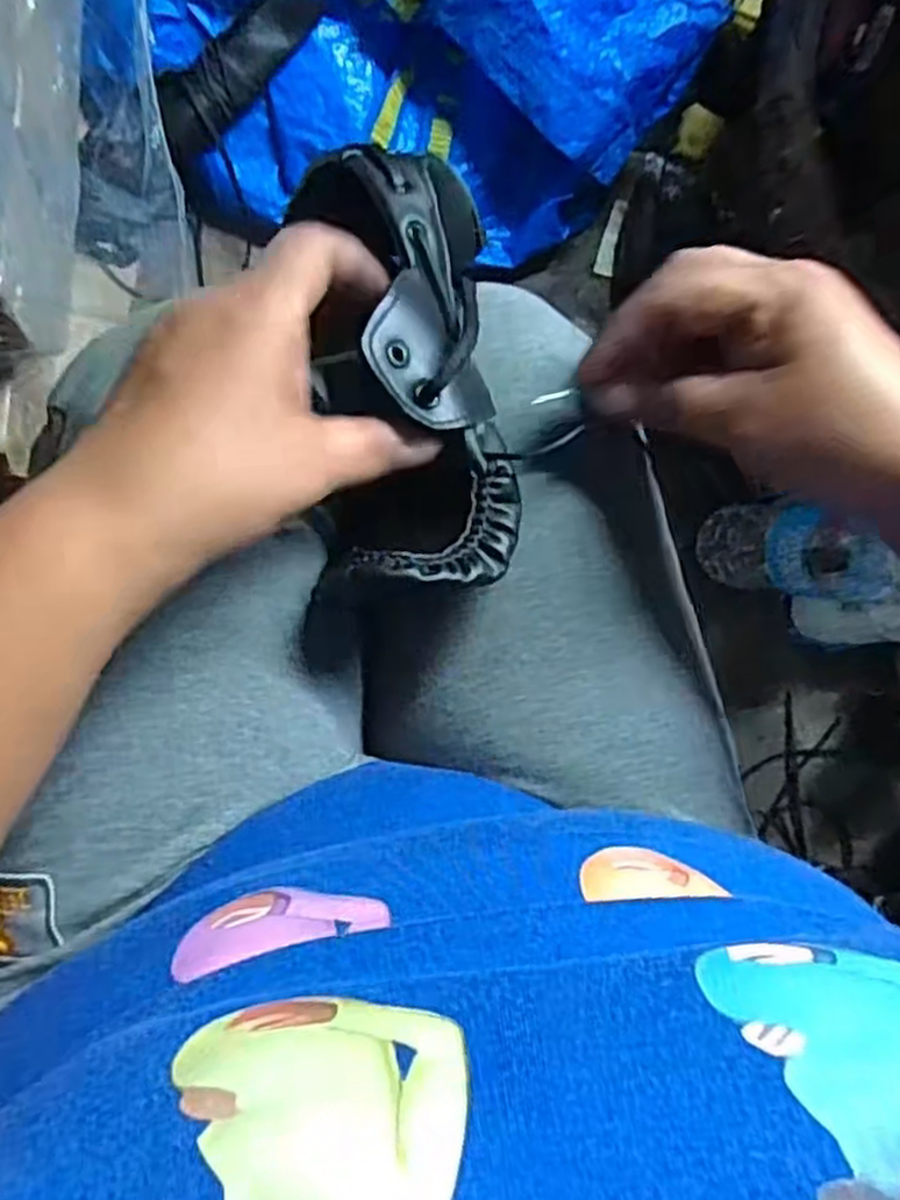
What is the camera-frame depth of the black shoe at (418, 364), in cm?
30.4
